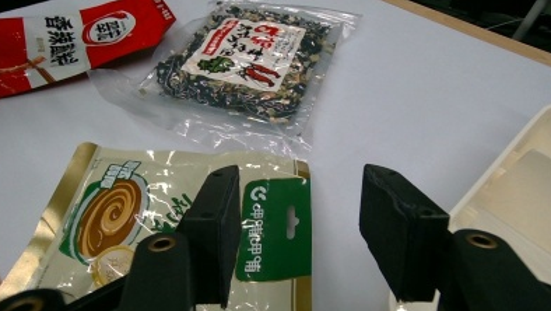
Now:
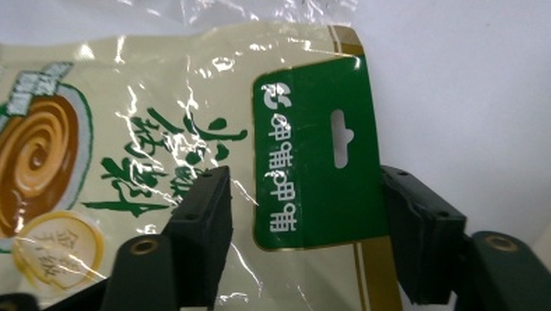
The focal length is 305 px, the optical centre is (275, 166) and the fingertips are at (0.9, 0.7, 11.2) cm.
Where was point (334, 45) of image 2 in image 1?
[294, 170]
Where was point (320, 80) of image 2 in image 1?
[284, 188]
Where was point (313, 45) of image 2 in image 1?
[283, 169]
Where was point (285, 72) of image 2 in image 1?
[265, 181]
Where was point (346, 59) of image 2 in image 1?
[299, 179]
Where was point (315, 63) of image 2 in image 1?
[282, 178]
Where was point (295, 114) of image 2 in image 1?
[267, 204]
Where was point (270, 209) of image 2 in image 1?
[246, 258]
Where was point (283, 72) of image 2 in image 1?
[263, 181]
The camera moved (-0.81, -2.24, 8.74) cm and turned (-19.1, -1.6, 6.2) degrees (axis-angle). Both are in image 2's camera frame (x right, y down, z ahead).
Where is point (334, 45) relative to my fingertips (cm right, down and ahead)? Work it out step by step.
Match in image 1: (294, 170)
Lens distortion: small
Corrected for the turn = (294, 170) rotated by (19.1, 1.6, -6.2) degrees = (298, 62)
Parallax in x = 298 - 334 = -36 px
Pixels from centre = 298 - 275 = 23 px
Depth = (focal length · move right - pixels from centre · move ahead) / parallax = (305 · (-0.81) - 23 · 8.74) / (-36) = (-247.05 - 201.02) / (-36) = -448.07 / (-36) = 12.4 cm
Right of the camera = (x - centre x) · depth / focal length = (334 - 275) · 12.4 / 305 = 2.4 cm
Down from the camera = (y - centre y) · depth / focal length = (45 - 166) · 12.4 / 305 = -4.9 cm
Offset = (right, down, depth) - fingertips = (2.4, -4.9, 12.4) - (0.9, 0.7, 11.2) = (1.5, -5.6, 1.2) cm
If I closed now, would that point be between the fingertips? no
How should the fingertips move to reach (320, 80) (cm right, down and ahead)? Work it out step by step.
Match in image 1: (284, 188)
Lens distortion: small
Corrected for the turn = (284, 188) rotated by (19.1, 1.6, -6.2) degrees = (290, 83)
Parallax in x = 290 - 320 = -30 px
Pixels from centre = 290 - 275 = 15 px
Depth = (focal length · move right - pixels from centre · move ahead) / parallax = (305 · (-0.81) - 15 · 8.74) / (-30) = (-247.05 - 131.1) / (-30) = -378.15 / (-30) = 12.6 cm
Right of the camera = (x - centre x) · depth / focal length = (320 - 275) · 12.6 / 305 = 1.9 cm
Down from the camera = (y - centre y) · depth / focal length = (80 - 166) · 12.6 / 305 = -3.6 cm
Offset = (right, down, depth) - fingertips = (1.9, -3.6, 12.6) - (0.9, 0.7, 11.2) = (1.0, -4.3, 1.4) cm
If I closed now, would that point be between the fingertips? no
